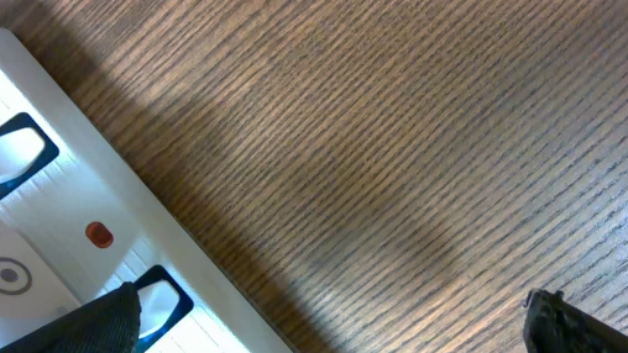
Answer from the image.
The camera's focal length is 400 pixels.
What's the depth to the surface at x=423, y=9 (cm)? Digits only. 11.1
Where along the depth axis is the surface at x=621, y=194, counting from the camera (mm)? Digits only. 108
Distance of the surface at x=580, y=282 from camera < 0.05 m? no
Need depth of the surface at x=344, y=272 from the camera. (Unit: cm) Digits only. 12.2
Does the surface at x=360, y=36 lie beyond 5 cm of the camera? yes
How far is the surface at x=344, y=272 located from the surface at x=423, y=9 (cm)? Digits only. 8.1
